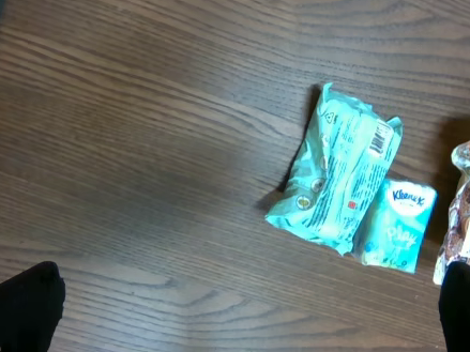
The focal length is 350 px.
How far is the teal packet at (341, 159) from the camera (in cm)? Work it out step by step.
True size ≈ 12.0 cm
Edge pixels: (306, 240), (366, 104)
Size in the image = √((366 - 306)² + (240 - 104)²) = 149 px
Distance from the camera = focal length × true size / size in the image = 350 × 12.0 / 149 = 28.2 cm
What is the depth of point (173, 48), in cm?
27.7
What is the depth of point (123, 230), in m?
0.296
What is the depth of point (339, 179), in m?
0.272
